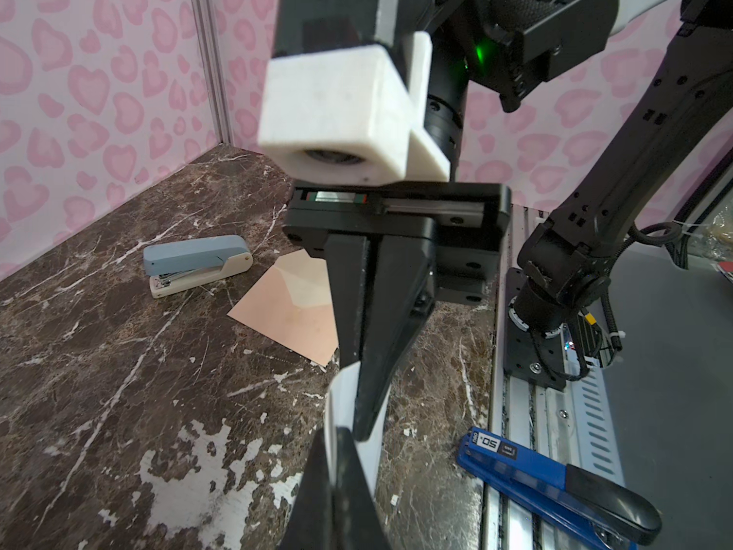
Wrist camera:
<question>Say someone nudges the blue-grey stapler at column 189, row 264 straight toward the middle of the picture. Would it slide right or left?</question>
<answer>right</answer>
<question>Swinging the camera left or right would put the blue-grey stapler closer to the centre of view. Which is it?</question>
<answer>left</answer>
